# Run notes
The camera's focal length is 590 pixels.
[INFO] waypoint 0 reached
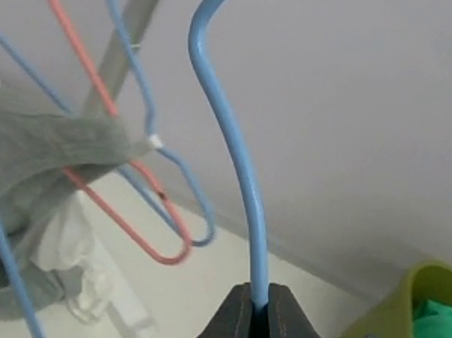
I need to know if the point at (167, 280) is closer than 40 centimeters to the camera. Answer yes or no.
No

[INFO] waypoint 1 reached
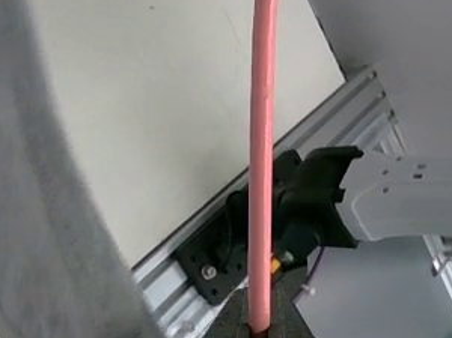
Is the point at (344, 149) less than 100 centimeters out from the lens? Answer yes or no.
Yes

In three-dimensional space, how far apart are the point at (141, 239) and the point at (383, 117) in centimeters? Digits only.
42.3

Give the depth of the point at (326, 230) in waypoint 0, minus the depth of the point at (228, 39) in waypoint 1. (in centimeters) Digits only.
14.9

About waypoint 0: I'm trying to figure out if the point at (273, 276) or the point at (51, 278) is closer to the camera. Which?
point at (51, 278)

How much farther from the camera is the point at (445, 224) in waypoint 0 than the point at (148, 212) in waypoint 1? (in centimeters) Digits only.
20.9

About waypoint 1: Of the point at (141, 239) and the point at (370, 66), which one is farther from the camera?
point at (370, 66)

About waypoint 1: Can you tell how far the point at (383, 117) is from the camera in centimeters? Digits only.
81.1

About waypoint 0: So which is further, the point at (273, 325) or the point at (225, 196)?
point at (225, 196)

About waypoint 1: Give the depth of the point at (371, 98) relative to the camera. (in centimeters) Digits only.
79.8

